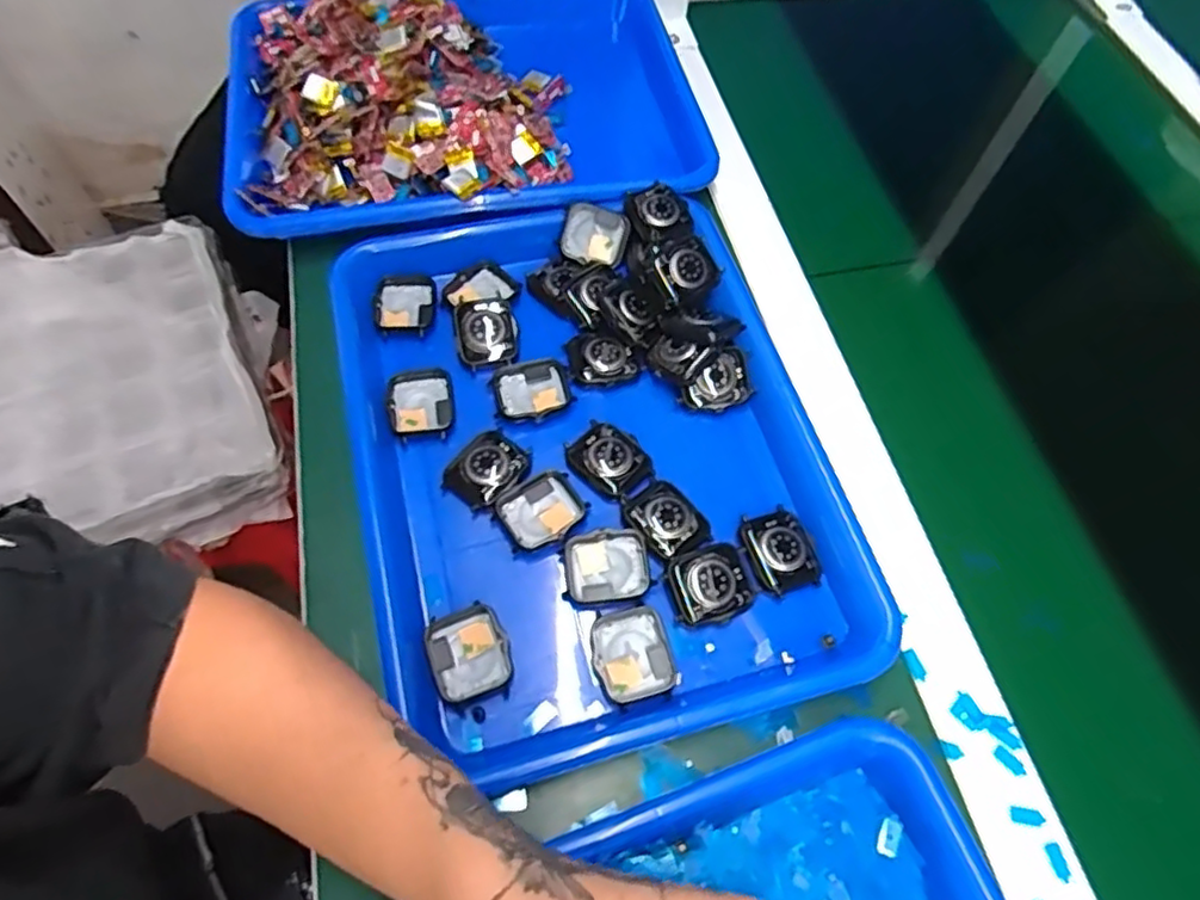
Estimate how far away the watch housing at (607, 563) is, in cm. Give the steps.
Endpoints: (564, 567), (649, 567)
Actual size ≈ 4.5 cm
Size in pixels = 649 − 564 = 85 px
Focal length ≈ 730 px
Depth = focal length × actual size ÷ size in pixels = 730 × 4.5 ÷ 85 = 38.6 cm
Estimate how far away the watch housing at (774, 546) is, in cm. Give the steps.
Endpoints: (765, 513), (794, 590)
Actual size ≈ 4.5 cm
Size in pixels = √((794 − 765)² + (590 − 513)²) = 82 px
Depth = focal length × actual size ÷ size in pixels = 730 × 4.5 ÷ 82 = 40.1 cm
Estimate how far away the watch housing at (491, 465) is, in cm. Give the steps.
Endpoints: (514, 443), (459, 498)
Actual size ≈ 4.5 cm
Size in pixels = √((514 − 459)² + (498 − 443)²) = 78 px
Depth = focal length × actual size ÷ size in pixels = 730 × 4.5 ÷ 78 = 42.1 cm
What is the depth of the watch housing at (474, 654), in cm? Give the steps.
Endpoints: (453, 613), (485, 695)
Actual size ≈ 4.4 cm
Size in pixels = √((485 − 453)² + (695 − 613)²) = 88 px
Depth = focal length × actual size ÷ size in pixels = 730 × 4.4 ÷ 88 = 36.5 cm
